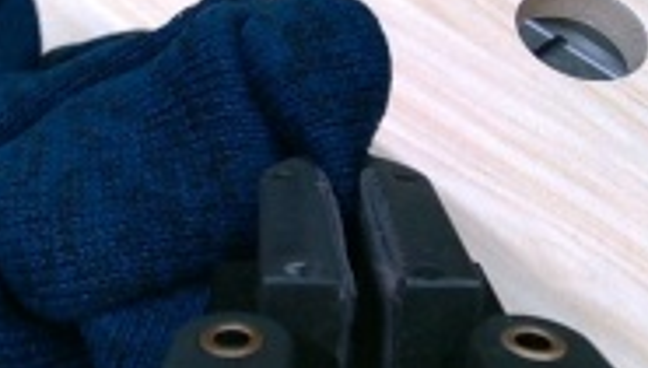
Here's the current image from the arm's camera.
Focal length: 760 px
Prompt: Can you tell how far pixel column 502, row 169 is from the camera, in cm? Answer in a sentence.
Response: Pixel column 502, row 169 sits about 25.7 centimetres away.

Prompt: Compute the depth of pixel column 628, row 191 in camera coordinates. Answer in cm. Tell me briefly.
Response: 25.8 centimetres, roughly.

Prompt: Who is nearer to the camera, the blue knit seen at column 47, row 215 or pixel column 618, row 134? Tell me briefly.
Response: Closer: the blue knit seen at column 47, row 215

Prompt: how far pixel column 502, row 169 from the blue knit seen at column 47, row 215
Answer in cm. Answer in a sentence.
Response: I get 17.8 centimetres.

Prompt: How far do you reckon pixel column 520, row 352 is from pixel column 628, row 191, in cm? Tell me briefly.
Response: approx 20.4 centimetres

